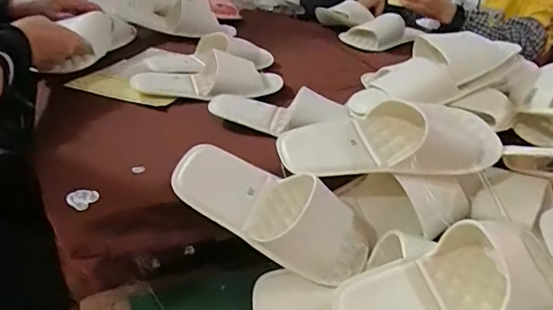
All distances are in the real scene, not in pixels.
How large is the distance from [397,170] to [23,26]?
0.548m

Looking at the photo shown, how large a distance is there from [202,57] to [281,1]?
0.506 metres

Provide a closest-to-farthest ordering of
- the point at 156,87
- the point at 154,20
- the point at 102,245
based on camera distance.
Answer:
the point at 102,245
the point at 156,87
the point at 154,20

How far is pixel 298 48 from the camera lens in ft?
3.255

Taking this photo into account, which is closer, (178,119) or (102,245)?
(102,245)

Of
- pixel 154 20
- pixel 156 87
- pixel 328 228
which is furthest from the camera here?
pixel 154 20

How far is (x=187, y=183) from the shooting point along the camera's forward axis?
1.751 feet

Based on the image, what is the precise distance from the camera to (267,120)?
62.1 centimetres

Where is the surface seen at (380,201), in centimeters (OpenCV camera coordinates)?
(12.8, 5.7, 55.6)

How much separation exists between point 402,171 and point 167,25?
65.1 cm

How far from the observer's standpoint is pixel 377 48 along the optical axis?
3.219 feet

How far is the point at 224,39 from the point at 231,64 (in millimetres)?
65

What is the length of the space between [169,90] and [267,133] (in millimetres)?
191

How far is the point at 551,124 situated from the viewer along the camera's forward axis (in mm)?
670

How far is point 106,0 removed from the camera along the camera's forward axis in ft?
3.159

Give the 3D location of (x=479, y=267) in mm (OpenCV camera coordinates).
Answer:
(213, 118, 474)

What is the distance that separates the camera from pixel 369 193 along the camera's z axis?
557 mm

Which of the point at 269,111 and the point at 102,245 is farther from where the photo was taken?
the point at 269,111

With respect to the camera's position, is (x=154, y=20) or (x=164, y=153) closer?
(x=164, y=153)

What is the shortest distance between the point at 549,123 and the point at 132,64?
0.671m

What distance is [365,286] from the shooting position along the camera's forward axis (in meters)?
0.423

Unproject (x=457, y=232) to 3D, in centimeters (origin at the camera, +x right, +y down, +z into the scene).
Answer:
(19.7, 8.4, 49.1)

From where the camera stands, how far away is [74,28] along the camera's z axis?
2.453 feet
